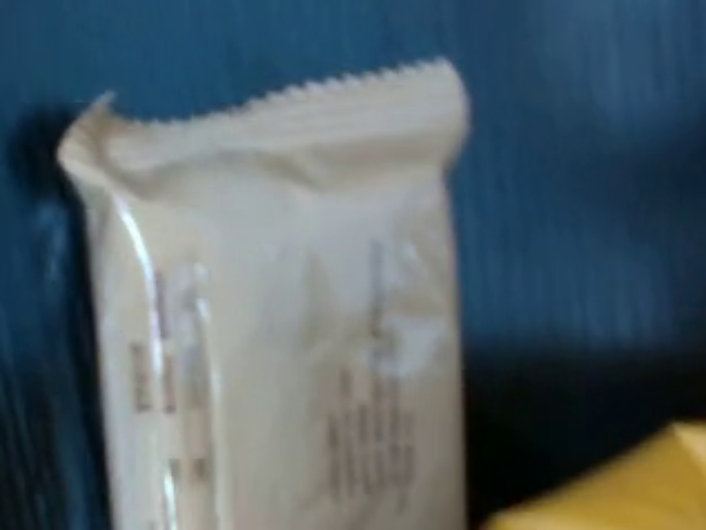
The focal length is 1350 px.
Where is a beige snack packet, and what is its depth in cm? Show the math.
Position in the image: (275, 446)
Edges: (115, 527), (465, 491)
Size in the image = √((465 − 115)² + (527 − 491)²) = 352 px
Actual size ≈ 5.5 cm
Depth = focal length × actual size / size in the image = 1350 × 5.5 / 352 = 21.1 cm
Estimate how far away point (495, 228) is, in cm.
21.9
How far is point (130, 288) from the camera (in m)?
0.18
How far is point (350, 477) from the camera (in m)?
0.20
